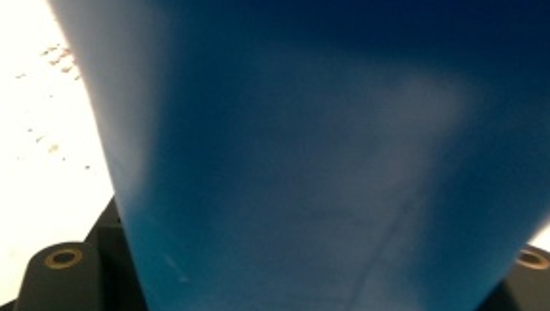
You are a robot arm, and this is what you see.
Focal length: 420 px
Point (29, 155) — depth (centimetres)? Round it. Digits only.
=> 19
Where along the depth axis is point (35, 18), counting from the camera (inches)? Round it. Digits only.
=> 10
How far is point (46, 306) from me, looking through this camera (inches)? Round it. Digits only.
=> 2
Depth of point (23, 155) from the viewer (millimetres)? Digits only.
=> 191
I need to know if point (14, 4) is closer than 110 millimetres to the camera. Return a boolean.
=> False
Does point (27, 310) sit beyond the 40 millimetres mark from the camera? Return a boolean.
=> True
